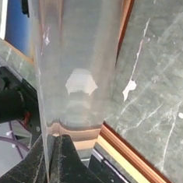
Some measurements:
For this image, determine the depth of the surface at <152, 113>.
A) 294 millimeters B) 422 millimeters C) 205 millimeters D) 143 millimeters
B) 422 millimeters
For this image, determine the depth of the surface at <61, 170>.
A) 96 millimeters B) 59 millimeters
A) 96 millimeters
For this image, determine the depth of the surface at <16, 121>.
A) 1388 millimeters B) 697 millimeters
B) 697 millimeters
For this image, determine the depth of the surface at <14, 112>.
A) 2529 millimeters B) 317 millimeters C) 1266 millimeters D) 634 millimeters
D) 634 millimeters
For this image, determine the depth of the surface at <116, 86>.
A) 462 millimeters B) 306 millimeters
A) 462 millimeters
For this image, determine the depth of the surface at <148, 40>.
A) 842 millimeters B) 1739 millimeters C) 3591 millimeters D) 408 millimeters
D) 408 millimeters
